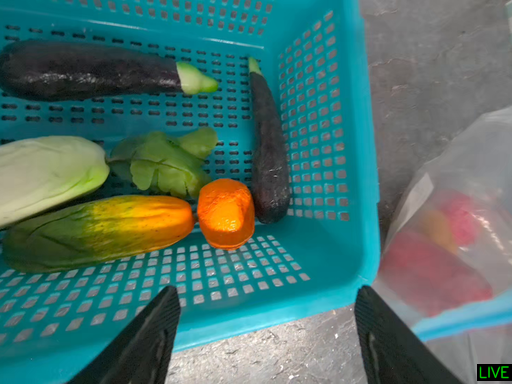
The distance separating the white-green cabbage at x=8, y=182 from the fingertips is 0.177 meters.
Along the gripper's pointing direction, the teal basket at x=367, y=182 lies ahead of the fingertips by 0.090 meters.
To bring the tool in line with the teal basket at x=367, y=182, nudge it right.
